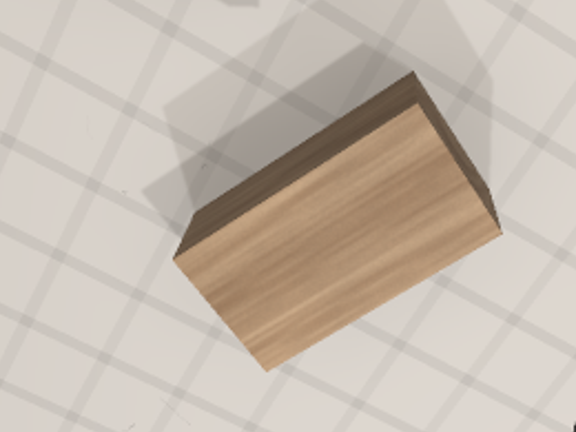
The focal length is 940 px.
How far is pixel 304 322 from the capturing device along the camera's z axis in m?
0.252

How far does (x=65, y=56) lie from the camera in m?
0.265

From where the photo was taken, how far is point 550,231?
0.889 feet

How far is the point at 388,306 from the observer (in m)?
0.285

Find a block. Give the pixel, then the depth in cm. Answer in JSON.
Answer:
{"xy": [340, 224], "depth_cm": 24.0}
